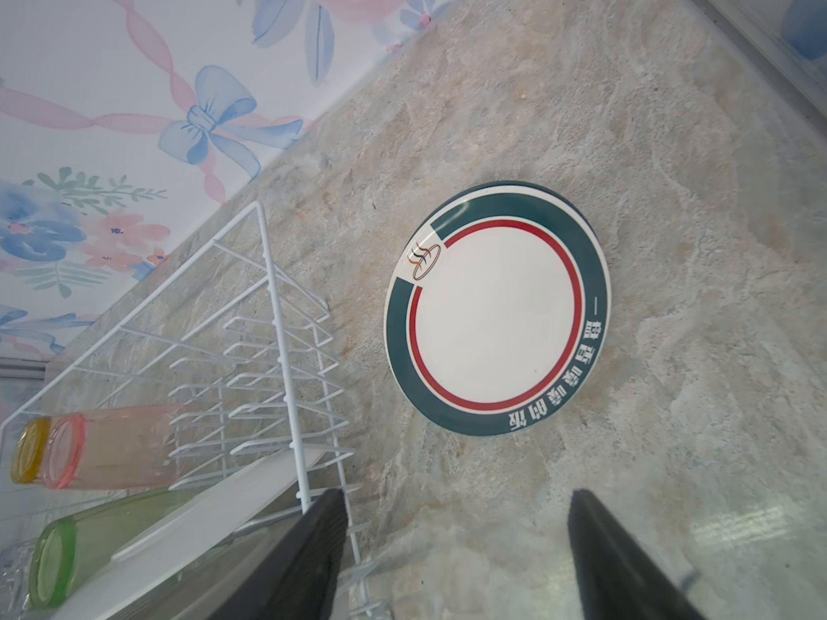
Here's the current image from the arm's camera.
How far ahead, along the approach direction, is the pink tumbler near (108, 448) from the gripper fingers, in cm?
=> 17.7
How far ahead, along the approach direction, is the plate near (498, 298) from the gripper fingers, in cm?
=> 18.6
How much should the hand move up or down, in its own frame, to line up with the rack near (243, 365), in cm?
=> down: 15.3
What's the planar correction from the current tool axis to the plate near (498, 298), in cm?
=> right: 3.6 / down: 2.8
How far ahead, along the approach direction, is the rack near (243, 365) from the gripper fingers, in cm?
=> 28.2
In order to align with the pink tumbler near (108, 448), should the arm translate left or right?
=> left
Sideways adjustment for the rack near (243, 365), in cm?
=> left: 24.8
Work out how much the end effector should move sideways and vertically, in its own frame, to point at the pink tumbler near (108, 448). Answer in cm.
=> left: 32.3 / down: 16.8
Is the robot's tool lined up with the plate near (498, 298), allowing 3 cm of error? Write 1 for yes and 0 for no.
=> 0
